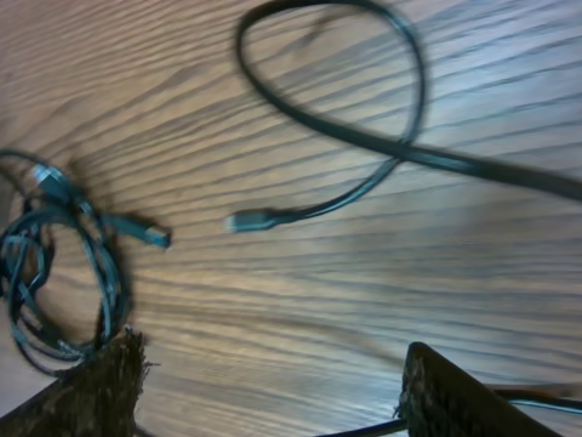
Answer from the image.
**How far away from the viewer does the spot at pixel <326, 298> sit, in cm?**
21 centimeters or so.

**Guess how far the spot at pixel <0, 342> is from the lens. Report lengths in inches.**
The depth is 13 inches.

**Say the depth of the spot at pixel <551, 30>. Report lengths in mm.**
Somewhere near 152 millimeters.

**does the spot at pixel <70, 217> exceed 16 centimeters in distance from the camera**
Yep.

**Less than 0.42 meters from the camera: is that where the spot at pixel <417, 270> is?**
Yep.

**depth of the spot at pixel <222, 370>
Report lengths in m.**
0.24 meters or so.

